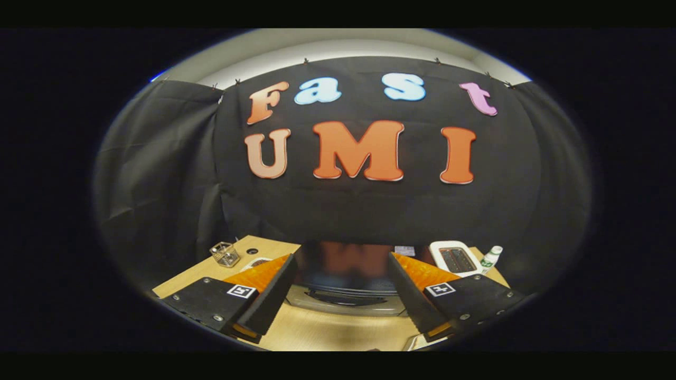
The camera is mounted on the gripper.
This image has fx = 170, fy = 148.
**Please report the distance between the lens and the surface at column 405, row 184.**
I'd estimate 585 mm.

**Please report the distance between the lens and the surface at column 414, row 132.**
I'd estimate 516 mm.

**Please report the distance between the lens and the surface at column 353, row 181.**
I'd estimate 635 mm.

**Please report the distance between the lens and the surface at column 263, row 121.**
I'd estimate 655 mm.

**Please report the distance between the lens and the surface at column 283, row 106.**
I'd estimate 608 mm.

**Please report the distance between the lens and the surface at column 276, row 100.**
I'd estimate 608 mm.

